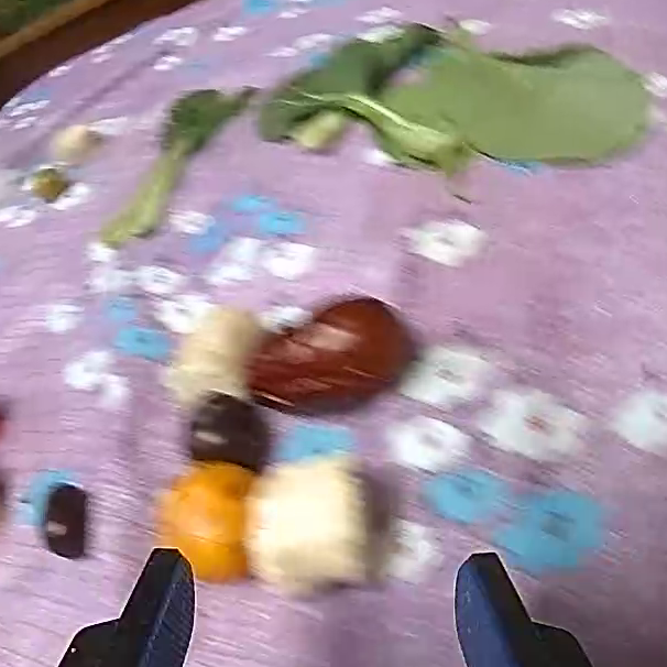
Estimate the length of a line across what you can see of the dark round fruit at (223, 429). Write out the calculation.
Real size ≈ 2.4 cm
Opposite edges: (190, 422), (270, 439)
Size in pixels = √((270 − 190)² + (439 − 422)²) = 82 px
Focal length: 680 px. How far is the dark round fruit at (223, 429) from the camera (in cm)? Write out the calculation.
Depth = focal length × real size / size in pixels = 680 × 2.4 / 82 = 19.9 cm
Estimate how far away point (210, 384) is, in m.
0.212
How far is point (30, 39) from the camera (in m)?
1.219
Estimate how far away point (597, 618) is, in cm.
14.3
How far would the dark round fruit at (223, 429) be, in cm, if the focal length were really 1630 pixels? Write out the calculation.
Depth = focal length × real size / size in pixels = 1630 × 2.4 / 82 = 47.7 cm
